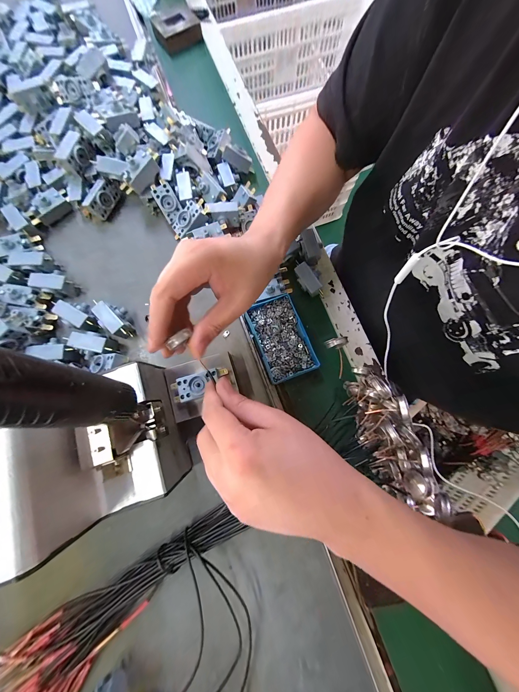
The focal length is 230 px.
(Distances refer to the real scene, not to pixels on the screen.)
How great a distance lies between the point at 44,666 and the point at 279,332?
16.44 inches

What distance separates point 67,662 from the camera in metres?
0.229

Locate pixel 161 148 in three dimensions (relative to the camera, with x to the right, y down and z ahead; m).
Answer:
(-0.149, -0.302, 0.355)

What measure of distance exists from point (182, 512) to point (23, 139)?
0.577 meters

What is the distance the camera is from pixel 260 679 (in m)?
0.244

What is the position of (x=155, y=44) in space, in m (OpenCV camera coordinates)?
(-0.221, -0.643, 0.495)

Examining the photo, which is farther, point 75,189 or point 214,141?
point 214,141

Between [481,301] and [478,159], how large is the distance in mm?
103

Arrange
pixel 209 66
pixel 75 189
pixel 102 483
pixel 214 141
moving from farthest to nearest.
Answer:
pixel 209 66 → pixel 214 141 → pixel 75 189 → pixel 102 483

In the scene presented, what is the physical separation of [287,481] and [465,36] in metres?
0.307

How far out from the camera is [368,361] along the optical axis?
33.7cm

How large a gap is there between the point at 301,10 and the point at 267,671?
143.8cm

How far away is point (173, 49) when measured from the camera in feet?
1.505

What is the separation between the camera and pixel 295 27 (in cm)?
72.4

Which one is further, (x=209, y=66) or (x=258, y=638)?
(x=209, y=66)

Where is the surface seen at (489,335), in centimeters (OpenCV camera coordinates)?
(19.7, -0.9, 19.8)

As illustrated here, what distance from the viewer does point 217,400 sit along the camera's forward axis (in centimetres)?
18.4

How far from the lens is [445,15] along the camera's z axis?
15.0 centimetres

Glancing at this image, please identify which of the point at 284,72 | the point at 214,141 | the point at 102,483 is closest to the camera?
the point at 102,483

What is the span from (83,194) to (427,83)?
1.356 ft

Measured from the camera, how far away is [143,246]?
0.344 m

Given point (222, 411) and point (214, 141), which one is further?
point (214, 141)

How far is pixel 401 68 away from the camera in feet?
0.615
